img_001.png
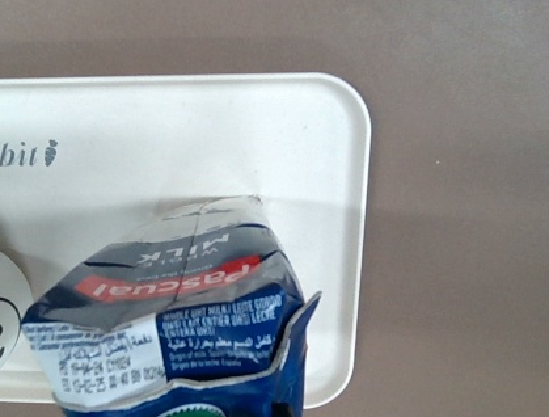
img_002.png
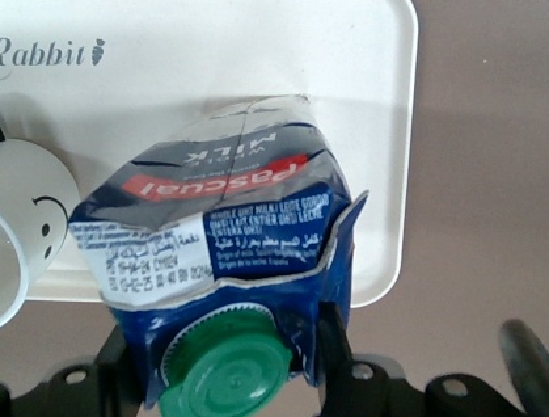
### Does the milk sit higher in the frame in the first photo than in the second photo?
no

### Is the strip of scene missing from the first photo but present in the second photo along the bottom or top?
bottom

